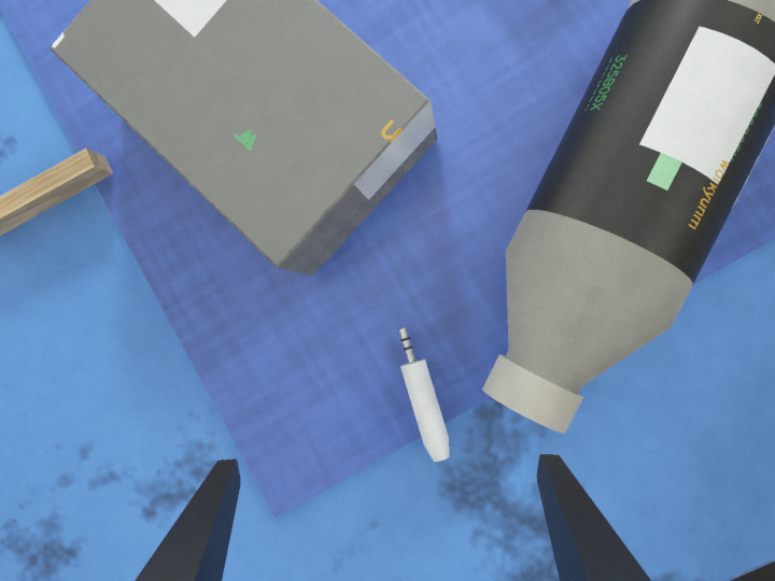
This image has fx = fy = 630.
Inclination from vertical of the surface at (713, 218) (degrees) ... 42
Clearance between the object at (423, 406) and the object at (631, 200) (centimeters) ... 2.4
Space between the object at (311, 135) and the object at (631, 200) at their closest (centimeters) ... 4.2
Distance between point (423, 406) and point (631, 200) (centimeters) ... 10.3
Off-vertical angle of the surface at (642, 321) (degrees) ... 45
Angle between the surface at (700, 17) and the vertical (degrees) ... 71
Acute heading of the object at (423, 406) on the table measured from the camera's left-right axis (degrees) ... 73
